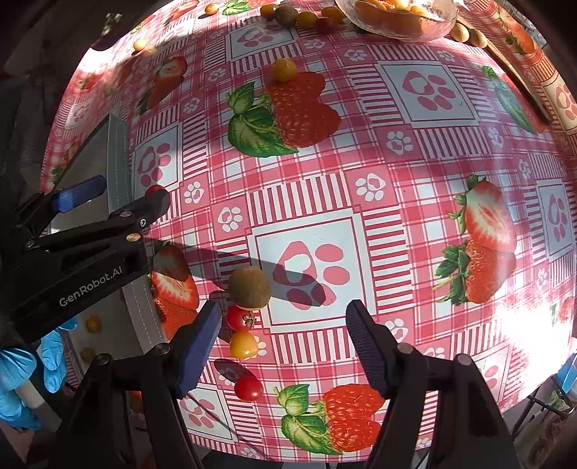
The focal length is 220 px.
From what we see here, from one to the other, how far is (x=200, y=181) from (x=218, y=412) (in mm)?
208

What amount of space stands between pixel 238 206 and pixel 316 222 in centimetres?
5.8

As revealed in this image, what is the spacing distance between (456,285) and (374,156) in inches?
4.11

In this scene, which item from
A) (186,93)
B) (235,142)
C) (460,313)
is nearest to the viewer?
(460,313)

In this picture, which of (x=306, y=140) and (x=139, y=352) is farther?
(x=139, y=352)

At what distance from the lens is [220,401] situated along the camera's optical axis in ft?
0.500

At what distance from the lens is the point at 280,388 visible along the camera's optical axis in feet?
0.462

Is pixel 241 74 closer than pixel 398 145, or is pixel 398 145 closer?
pixel 398 145

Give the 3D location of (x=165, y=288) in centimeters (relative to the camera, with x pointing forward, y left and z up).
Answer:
(17.1, 10.7, -4.6)

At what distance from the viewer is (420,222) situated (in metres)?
0.127

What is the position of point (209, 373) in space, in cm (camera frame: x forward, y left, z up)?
(15.6, 6.8, -11.8)

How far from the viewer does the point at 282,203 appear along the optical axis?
150mm

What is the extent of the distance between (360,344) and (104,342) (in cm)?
30.0

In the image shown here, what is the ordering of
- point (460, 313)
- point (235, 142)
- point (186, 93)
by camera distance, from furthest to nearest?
point (186, 93)
point (235, 142)
point (460, 313)

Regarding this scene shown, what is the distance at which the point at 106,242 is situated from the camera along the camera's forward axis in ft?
0.250

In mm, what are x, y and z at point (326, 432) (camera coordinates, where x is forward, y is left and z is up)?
(128, -32, -160)

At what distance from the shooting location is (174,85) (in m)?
0.189

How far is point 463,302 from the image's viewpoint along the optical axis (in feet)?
0.377

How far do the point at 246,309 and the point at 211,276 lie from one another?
0.149 ft

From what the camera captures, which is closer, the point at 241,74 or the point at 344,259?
the point at 344,259

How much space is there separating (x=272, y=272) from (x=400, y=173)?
0.358ft

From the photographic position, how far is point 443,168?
0.410ft

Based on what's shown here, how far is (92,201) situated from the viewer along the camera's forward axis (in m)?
0.205
